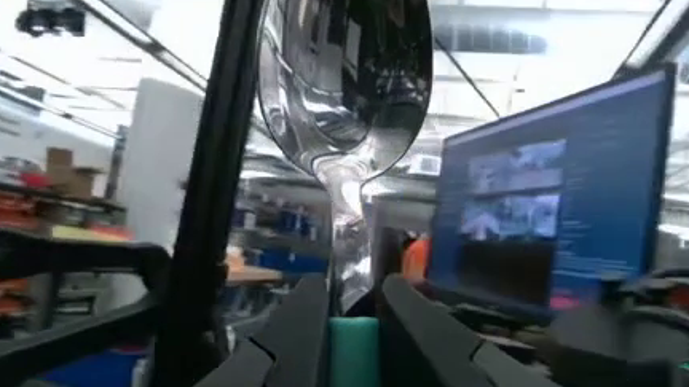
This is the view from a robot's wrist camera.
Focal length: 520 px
Point (514, 24) is farther from the camera than point (21, 207) by 0.7 m.
Checking point (388, 347) against point (187, 110), the one with less depth is point (388, 347).
Point (61, 45) is farther from the camera than point (646, 115) by 3.3 m.
The direct distance between point (61, 45) and point (646, 115) works out to 4.5 m.
